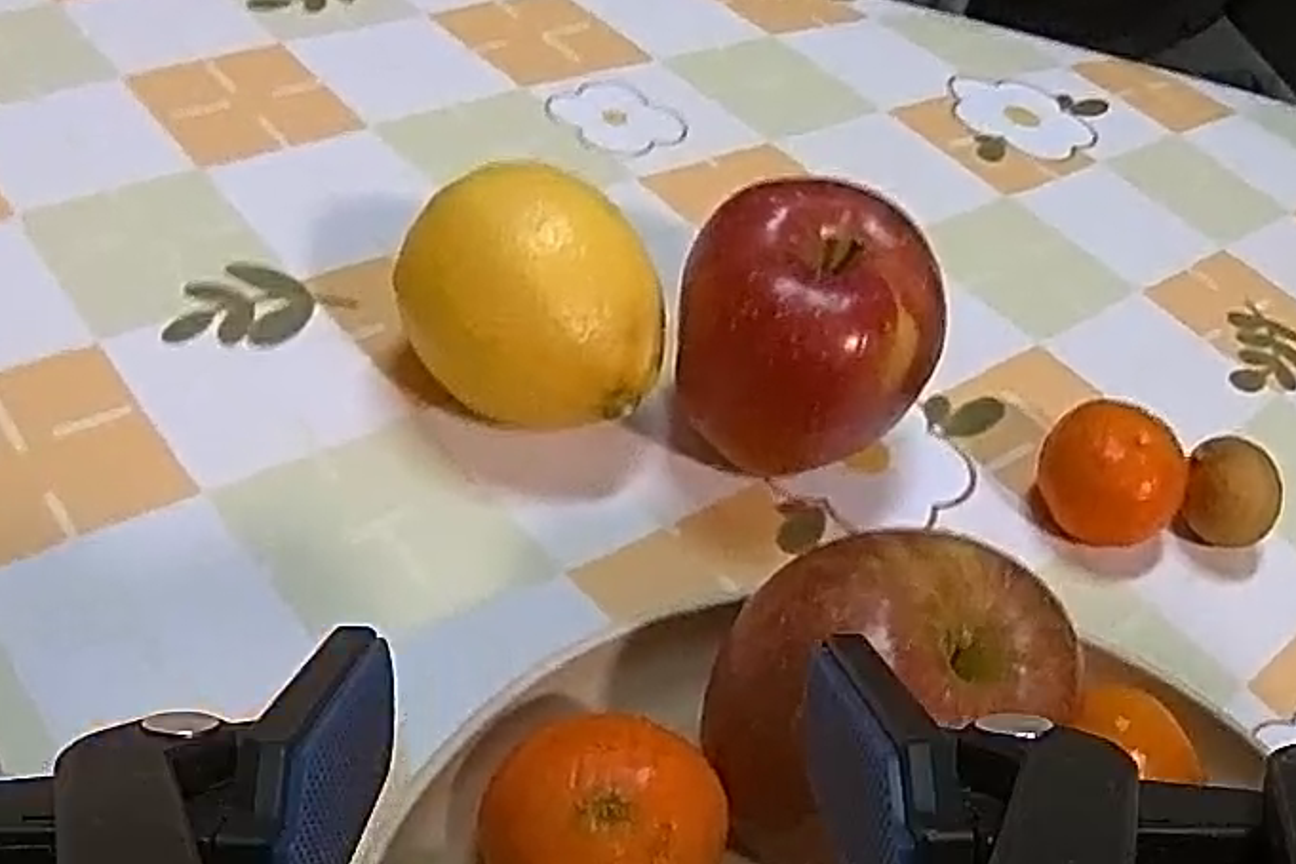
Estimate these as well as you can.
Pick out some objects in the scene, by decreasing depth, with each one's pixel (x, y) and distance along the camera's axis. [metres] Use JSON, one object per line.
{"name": "small brown fruit", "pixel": [1234, 491], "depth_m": 0.323}
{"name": "orange fruit", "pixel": [1108, 472], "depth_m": 0.320}
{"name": "yellow lemon", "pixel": [522, 292], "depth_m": 0.301}
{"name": "red apple", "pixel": [811, 318], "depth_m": 0.297}
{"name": "orange fruit", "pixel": [1127, 714], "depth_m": 0.242}

